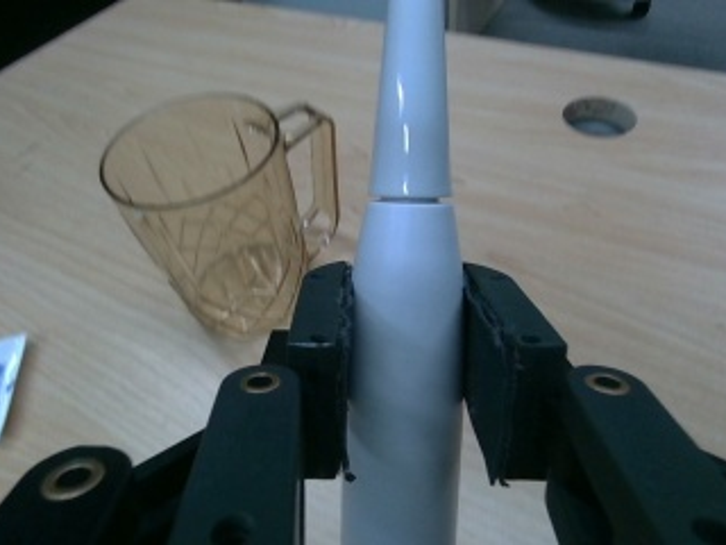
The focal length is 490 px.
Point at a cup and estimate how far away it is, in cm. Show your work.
Location: (196, 171)
Edges: (218, 96), (218, 330)
Span in the image = 330 - 96 = 234 px
Physical span ≈ 11.6 cm
Distance from the camera = focal length * physical span / span in the image = 490 * 11.6 / 234 = 24.3 cm
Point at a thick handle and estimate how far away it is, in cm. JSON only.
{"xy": [323, 214], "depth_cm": 29.4}
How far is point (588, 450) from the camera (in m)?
0.062
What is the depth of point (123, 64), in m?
0.474
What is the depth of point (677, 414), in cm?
21.3
